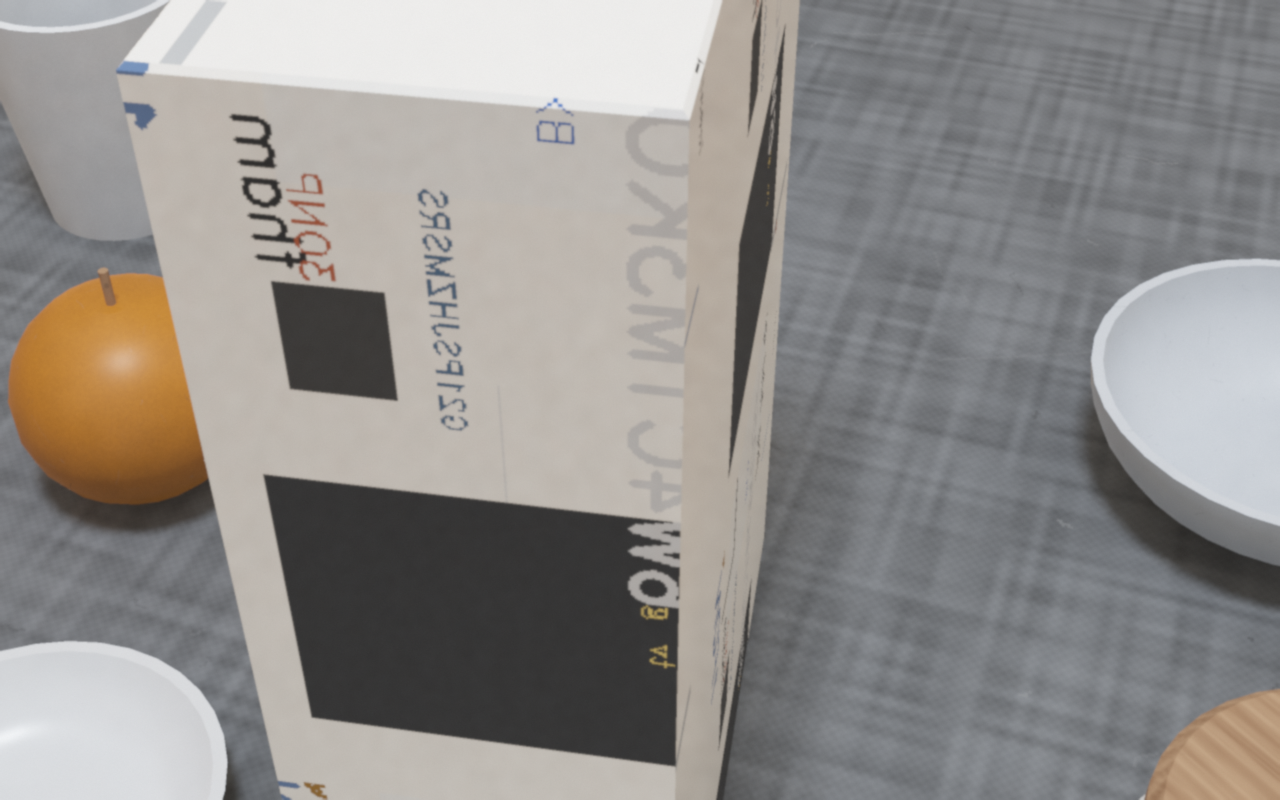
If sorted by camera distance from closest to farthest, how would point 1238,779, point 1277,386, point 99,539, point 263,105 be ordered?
point 263,105, point 1238,779, point 99,539, point 1277,386

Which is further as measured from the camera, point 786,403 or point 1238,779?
point 786,403

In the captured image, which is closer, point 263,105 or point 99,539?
point 263,105

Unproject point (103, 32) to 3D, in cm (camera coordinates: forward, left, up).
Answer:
(49.1, 15.4, 10.6)

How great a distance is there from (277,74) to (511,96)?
25mm

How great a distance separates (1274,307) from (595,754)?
31.3cm

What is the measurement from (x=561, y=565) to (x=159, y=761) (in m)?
0.201

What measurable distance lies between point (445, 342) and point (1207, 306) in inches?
13.34

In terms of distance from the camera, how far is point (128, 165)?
0.527 m

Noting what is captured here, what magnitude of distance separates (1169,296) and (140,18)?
305mm

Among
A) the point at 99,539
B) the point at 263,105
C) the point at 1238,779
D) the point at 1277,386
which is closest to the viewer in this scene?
the point at 263,105

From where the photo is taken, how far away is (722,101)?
20.6 centimetres

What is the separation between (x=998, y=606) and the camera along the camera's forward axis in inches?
16.84

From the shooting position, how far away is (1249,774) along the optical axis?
0.232m

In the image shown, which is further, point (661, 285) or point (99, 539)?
point (99, 539)

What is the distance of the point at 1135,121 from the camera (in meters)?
0.602

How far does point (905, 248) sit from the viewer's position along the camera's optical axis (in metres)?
0.544

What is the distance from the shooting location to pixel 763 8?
0.832 feet

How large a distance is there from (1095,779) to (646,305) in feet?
0.799

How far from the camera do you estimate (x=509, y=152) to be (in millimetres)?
179

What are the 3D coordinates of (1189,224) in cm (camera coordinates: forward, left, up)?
(55.4, -17.9, 5.7)

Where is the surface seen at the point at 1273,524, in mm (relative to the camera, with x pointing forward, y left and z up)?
(401, -149, -29)

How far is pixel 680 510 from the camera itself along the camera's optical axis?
0.210 meters
